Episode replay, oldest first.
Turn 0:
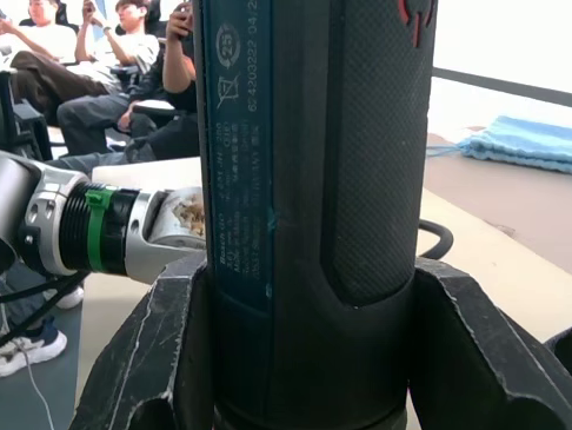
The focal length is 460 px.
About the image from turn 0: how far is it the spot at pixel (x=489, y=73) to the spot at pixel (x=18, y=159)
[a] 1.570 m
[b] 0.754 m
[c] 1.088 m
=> c
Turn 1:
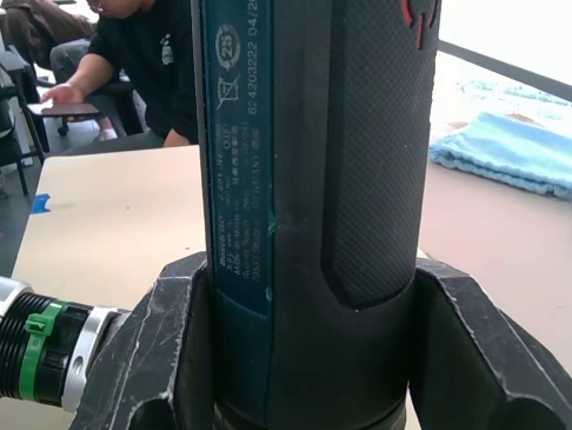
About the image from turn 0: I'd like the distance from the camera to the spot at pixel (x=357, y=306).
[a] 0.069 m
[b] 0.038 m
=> a
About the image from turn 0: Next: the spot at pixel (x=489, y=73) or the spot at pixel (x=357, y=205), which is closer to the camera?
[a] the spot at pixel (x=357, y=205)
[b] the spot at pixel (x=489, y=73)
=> a
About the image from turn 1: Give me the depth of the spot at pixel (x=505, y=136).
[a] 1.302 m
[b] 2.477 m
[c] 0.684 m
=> c
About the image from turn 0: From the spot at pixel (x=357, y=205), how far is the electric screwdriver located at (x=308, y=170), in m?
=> 0.009 m
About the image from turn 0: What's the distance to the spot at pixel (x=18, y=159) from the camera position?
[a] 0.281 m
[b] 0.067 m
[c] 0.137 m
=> a
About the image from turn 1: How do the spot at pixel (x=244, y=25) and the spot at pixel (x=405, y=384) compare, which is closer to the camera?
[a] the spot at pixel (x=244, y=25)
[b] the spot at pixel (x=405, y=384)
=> a
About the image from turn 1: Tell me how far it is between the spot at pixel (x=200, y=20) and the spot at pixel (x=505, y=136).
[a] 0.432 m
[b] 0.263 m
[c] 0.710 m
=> c
